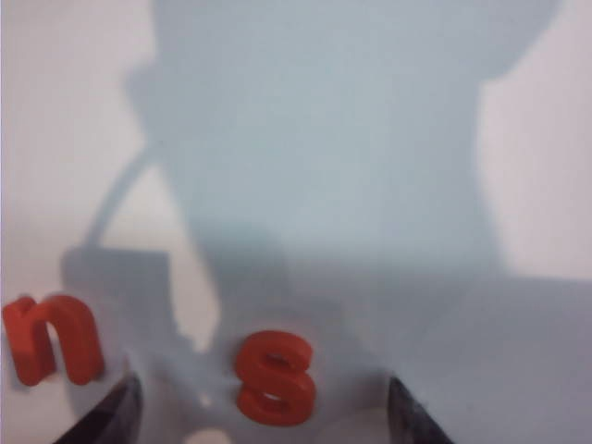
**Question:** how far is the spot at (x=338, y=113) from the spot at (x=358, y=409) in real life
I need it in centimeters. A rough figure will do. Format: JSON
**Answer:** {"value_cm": 7}

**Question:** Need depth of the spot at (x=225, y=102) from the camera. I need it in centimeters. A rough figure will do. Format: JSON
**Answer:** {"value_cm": 9}

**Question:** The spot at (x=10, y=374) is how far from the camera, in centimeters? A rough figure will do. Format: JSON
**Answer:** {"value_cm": 12}

